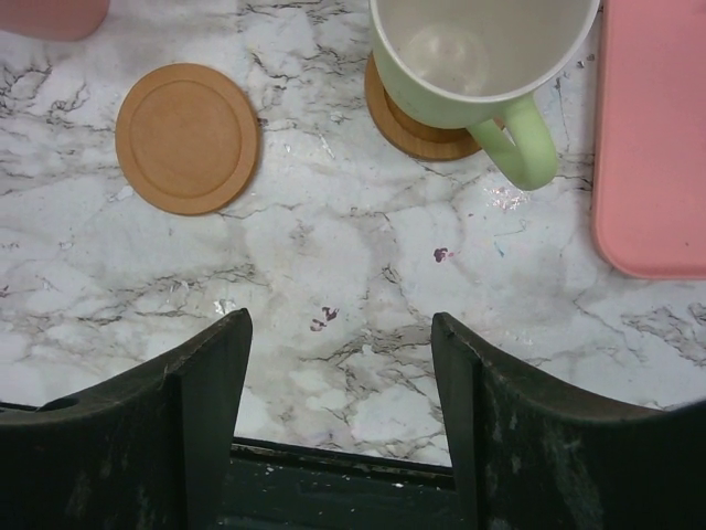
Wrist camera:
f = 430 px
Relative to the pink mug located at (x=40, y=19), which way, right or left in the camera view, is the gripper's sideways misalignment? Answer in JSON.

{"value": "right"}

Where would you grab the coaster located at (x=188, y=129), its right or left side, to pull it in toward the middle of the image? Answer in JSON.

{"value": "right"}

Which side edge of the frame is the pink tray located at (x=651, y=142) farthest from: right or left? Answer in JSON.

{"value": "left"}

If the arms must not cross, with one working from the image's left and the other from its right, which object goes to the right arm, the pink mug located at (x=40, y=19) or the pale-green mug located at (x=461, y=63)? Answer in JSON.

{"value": "the pale-green mug"}

